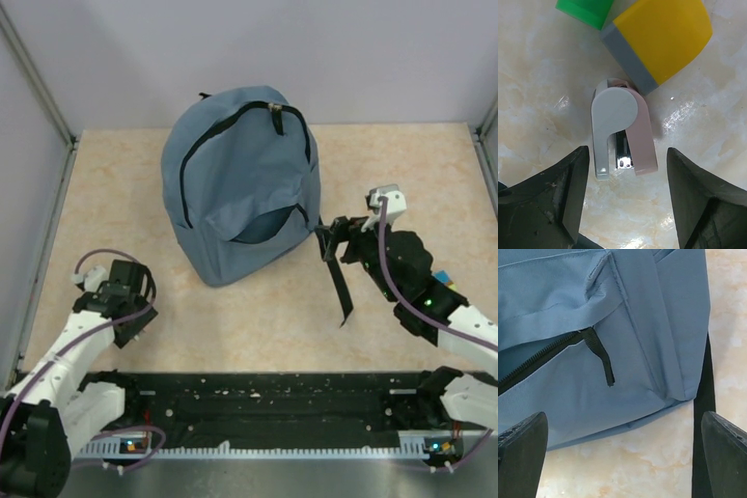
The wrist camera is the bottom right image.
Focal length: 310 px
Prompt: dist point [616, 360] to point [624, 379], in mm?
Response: Approximately 25 millimetres.

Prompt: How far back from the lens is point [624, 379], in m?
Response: 0.277 metres from the camera.

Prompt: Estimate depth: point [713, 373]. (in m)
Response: It's 0.389 metres away.

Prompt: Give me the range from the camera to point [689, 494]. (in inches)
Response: Roughly 12.9 inches.

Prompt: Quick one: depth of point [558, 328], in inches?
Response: Depth: 9.5 inches.

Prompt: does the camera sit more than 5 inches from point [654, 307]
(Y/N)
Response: Y.

